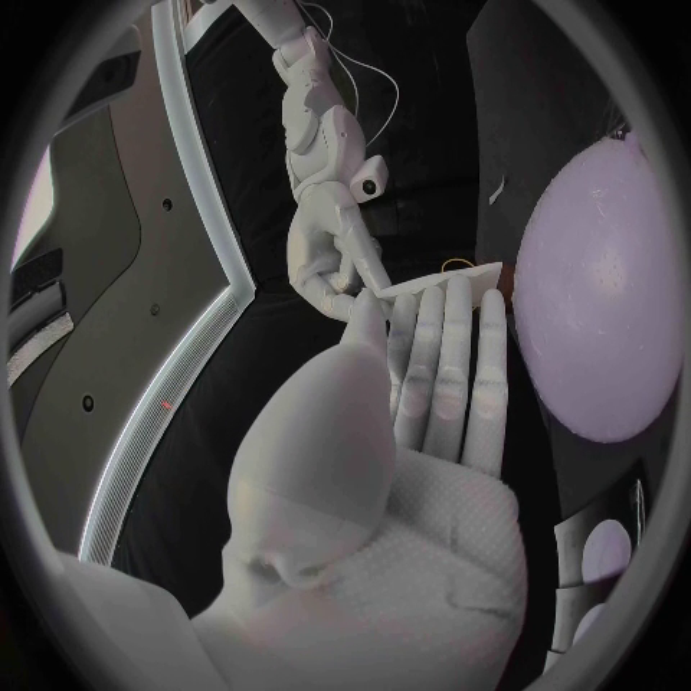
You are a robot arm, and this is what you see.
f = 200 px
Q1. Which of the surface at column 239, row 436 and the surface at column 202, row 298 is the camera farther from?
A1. surface at column 202, row 298

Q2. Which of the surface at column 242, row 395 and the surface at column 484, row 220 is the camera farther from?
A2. surface at column 242, row 395

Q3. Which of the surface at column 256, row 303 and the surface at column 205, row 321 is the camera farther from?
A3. surface at column 256, row 303

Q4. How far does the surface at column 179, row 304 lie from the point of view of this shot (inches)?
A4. 40.5

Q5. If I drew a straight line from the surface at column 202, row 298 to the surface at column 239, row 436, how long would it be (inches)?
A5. 37.4

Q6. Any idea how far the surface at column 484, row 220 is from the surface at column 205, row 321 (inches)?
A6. 66.6

